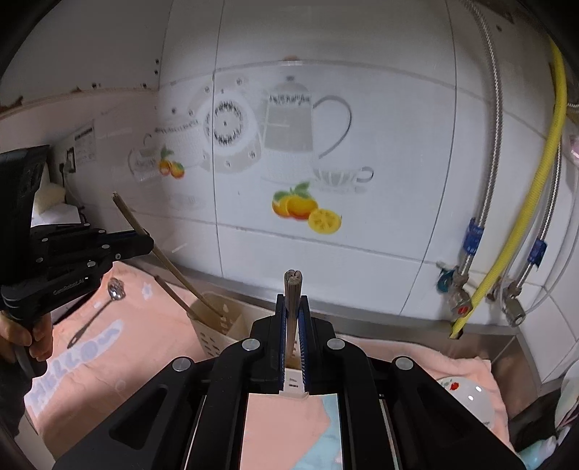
the pink towel at (145,362) depth beyond the white slotted utensil holder at (214,334) ... 2.1 inches
the metal spoon at (116,291) depth beyond the tiled wall at (362,127) ... 8.8 inches
the spot at (224,210) depth beyond the spot at (449,209) ... 4.1 inches
the spot at (338,71) depth beyond the spot at (181,380) ... 5.9 inches
